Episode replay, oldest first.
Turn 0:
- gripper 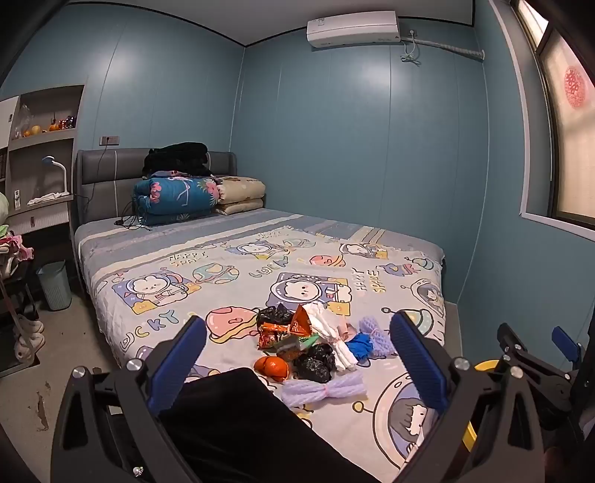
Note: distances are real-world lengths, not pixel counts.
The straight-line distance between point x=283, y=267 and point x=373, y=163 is 134 cm.
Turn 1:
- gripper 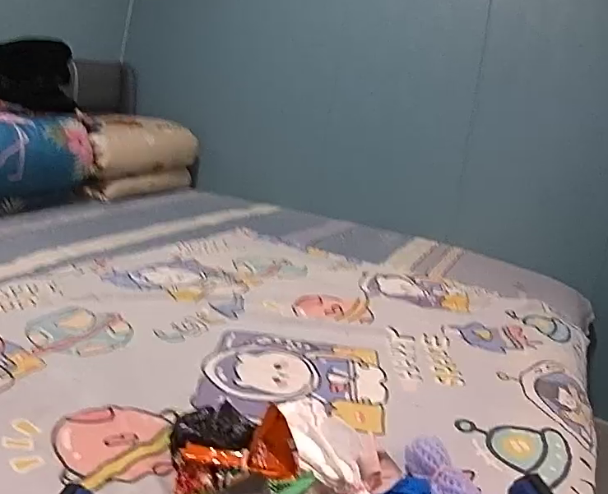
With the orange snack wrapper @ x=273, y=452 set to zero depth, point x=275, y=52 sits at 171 cm.
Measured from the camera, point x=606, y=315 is 160 cm away.
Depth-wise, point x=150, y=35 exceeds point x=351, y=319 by 150 cm.
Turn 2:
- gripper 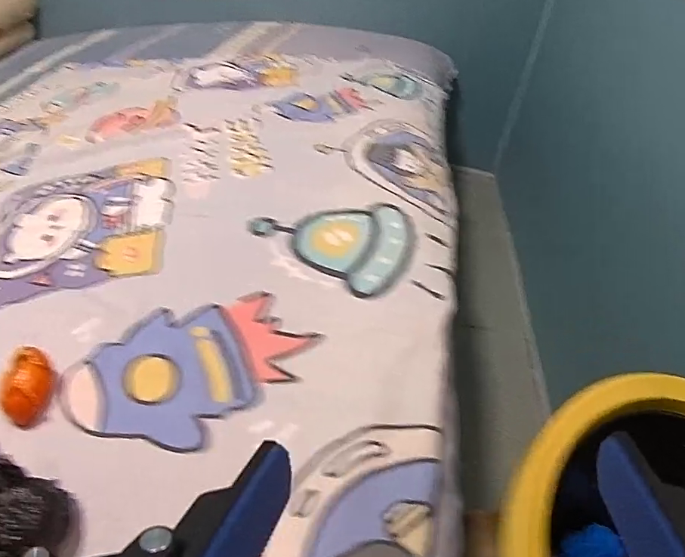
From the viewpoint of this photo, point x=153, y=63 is 101 cm away.
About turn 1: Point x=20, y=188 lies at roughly 148 cm from the camera.
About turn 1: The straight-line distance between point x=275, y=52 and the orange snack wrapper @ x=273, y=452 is 201 cm.
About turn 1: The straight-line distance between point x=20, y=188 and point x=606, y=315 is 207 cm.
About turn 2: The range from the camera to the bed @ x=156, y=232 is 47 cm.
